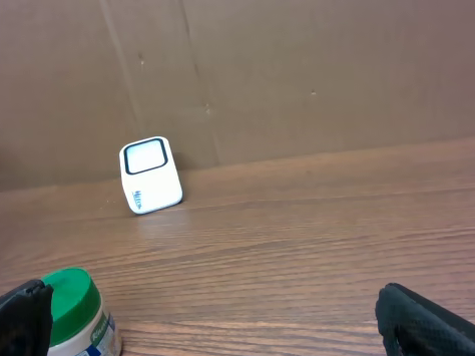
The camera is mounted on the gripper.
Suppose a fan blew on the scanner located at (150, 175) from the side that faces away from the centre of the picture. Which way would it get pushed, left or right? right
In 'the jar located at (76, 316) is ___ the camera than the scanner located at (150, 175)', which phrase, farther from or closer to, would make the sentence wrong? farther from
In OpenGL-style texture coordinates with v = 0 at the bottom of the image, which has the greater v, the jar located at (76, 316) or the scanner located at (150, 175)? the scanner
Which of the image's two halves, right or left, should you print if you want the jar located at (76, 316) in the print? left
